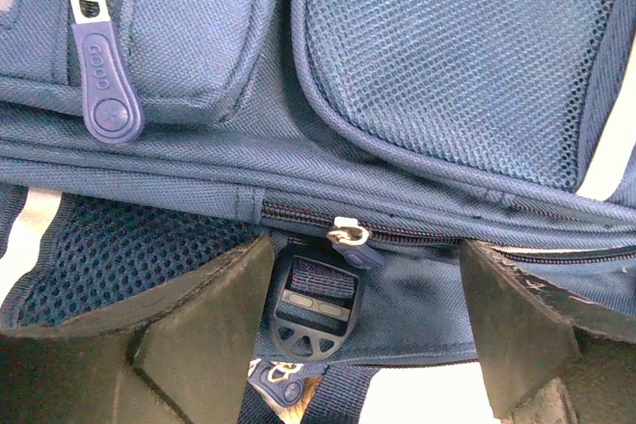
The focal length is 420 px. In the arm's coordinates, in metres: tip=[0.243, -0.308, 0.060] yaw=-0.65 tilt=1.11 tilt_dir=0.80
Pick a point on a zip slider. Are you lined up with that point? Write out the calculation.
Zip slider: pixel (348, 235)
Where the gripper would land if it went straight down: (360, 249)
Error right in the image ~ -0.007 m
Error up in the image ~ 0.004 m
Image right, in the arm's axes = (cos(yaw), sin(yaw)) = (cos(-0.65), sin(-0.65)) = (0.796, -0.605)
Image up, in the arm's axes = (-sin(yaw), cos(yaw)) = (0.605, 0.796)
Move = error right * image right + error up * image up = -0.007 * (0.796, -0.605) + 0.004 * (0.605, 0.796) = (-0.003, 0.007) m
New position = tip + move = (0.243, -0.308) + (-0.003, 0.007) = (0.240, -0.301) m
Distance to move = sqrt((-0.003)**2 + 0.007**2) = 0.008 m
Lined up (within 0.02 m)? 0.008 < 0.02, so yes
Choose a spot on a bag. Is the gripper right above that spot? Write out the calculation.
Bag: pixel (393, 111)
Where the gripper would land if it went straight down: (360, 249)
Error right in the image ~ 0.000 m
Error up in the image ~ 0.036 m
Image right, in the arm's axes = (cos(yaw), sin(yaw)) = (cos(-0.65), sin(-0.65)) = (0.796, -0.605)
Image up, in the arm's axes = (-sin(yaw), cos(yaw)) = (0.605, 0.796)
Move = error right * image right + error up * image up = 0.000 * (0.796, -0.605) + 0.036 * (0.605, 0.796) = (0.022, 0.029) m
New position = tip + move = (0.243, -0.308) + (0.022, 0.029) = (0.265, -0.279) m
Distance to move = sqrt(0.022**2 + 0.029**2) = 0.036 m
Lined up (within 0.02 m)? 0.036 >= 0.02, so no
